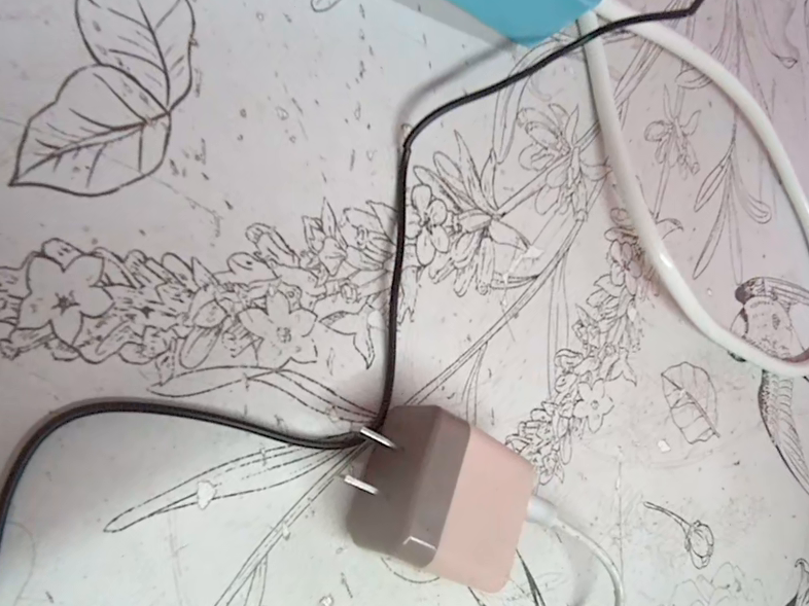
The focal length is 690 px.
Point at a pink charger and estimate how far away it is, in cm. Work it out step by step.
Pixel: (441, 499)
Endpoints: (365, 463), (524, 525)
Size in pixels = √((524 − 365)² + (525 − 463)²) = 171 px
Physical size ≈ 5.1 cm
Depth = focal length × physical size ÷ size in pixels = 690 × 5.1 ÷ 171 = 20.6 cm
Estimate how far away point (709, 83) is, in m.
0.33
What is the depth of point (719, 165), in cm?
33.3
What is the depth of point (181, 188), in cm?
17.7
